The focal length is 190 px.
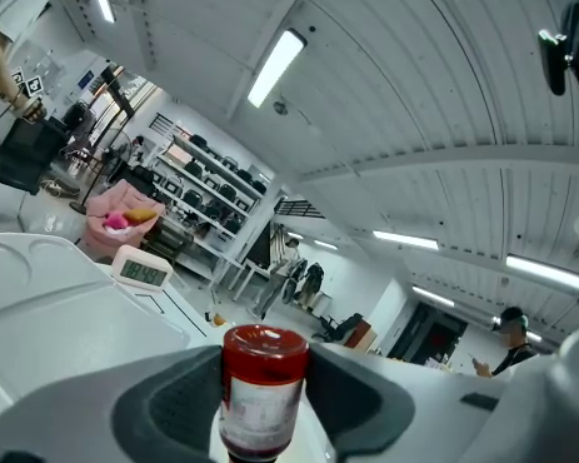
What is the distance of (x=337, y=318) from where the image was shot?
192.08 inches

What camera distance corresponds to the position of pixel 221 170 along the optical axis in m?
3.007

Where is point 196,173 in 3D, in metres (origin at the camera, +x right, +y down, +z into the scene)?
(-1.482, -0.987, 2.814)

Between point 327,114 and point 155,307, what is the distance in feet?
8.728

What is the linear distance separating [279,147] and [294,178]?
0.729 metres

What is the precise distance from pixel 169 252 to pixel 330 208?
355.4 cm

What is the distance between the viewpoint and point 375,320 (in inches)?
180.66

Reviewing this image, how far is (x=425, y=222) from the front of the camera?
2854 mm

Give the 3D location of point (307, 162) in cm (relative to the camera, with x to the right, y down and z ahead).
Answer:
(33.8, -129.2, 346.6)

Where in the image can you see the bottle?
(264,402)

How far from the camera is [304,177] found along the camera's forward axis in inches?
151.22

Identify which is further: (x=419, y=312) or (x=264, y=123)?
(x=419, y=312)

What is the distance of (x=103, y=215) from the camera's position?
1300 millimetres

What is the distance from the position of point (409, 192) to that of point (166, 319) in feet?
10.286

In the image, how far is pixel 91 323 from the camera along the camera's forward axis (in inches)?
4.40

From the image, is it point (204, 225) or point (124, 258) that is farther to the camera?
point (204, 225)

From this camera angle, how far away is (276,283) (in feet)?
10.540
